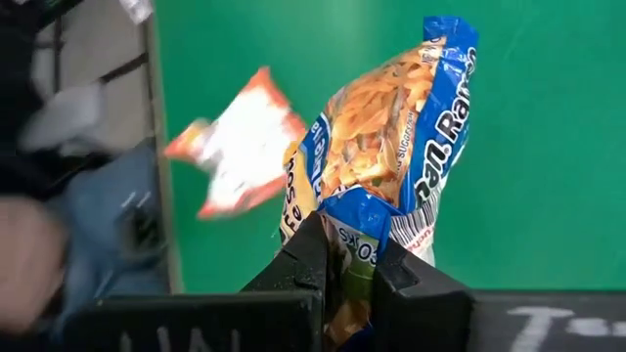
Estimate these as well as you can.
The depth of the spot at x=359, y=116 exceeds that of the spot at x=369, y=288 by 1 in.
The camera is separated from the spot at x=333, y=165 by 4 in.
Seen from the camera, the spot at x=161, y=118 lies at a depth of 16 in.
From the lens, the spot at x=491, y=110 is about 10 in away.
